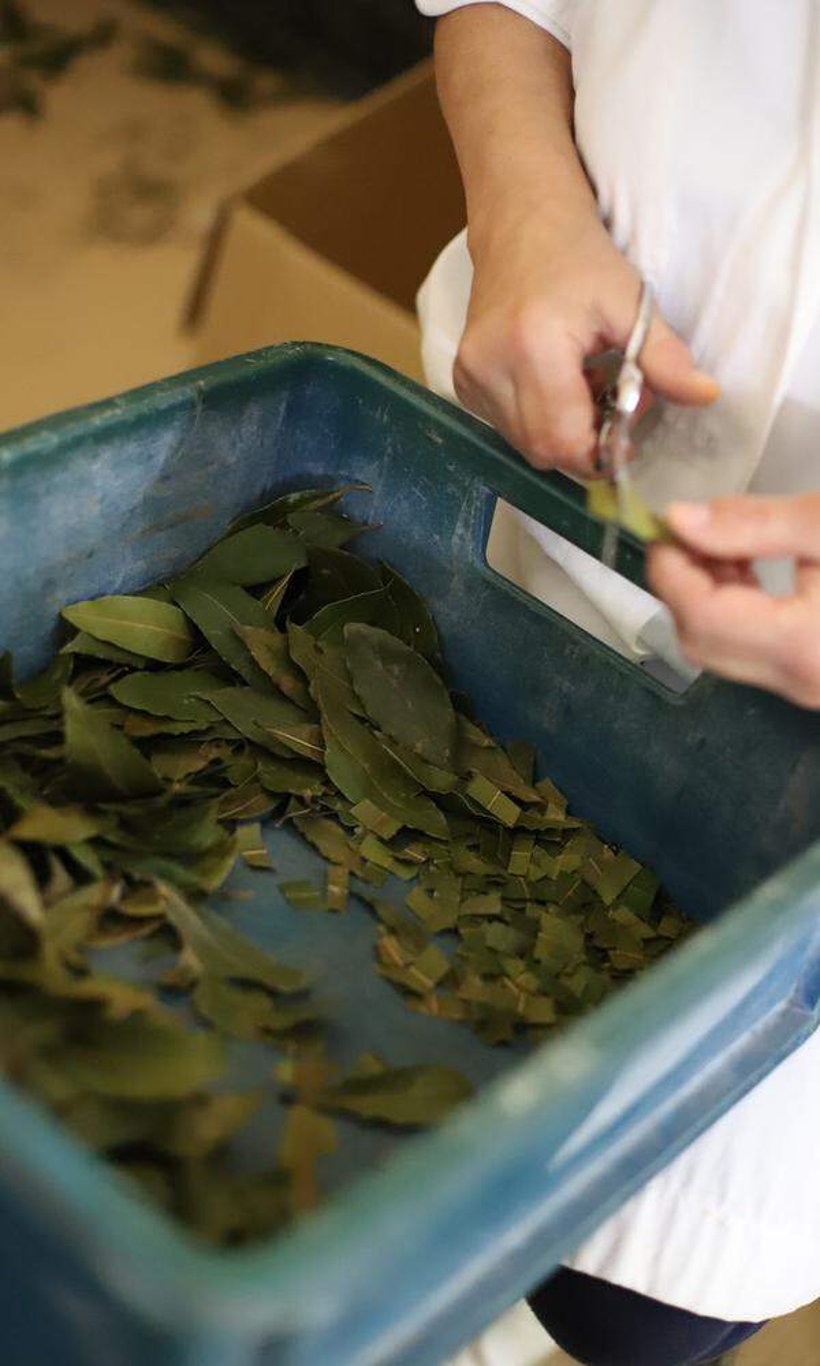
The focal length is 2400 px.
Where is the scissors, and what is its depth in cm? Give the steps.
Location: (623, 420)
Edges: (607, 567), (645, 280)
Apparent span = sqrt((645 - 607)^2 + (567 - 280)^2) = 290 px
Physical span: about 13.9 cm
Depth = focal length * physical span / apparent span = 2400 * 13.9 / 290 = 115.0 cm
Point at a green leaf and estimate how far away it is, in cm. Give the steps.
Location: (142, 1059)
Edges: (59, 1060), (224, 1059)
Apparent span = sqrt((224 - 59)^2 + (1060 - 1059)^2) = 165 px
Physical span: about 6.6 cm
Depth = focal length * physical span / apparent span = 2400 * 6.6 / 165 = 96.0 cm
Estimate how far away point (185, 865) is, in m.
1.13
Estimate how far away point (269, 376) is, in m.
1.25
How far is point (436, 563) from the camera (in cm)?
128.7
